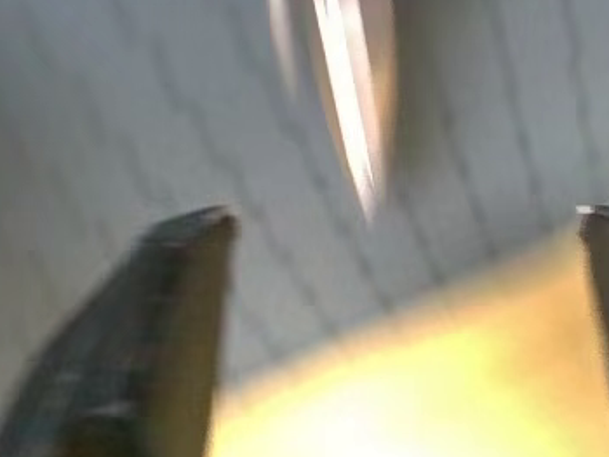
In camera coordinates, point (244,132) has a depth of 227 millimetres.
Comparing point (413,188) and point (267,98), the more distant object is point (413,188).
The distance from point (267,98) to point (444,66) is 60 millimetres.
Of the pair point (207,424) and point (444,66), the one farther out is point (444,66).
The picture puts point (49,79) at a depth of 203 millimetres.
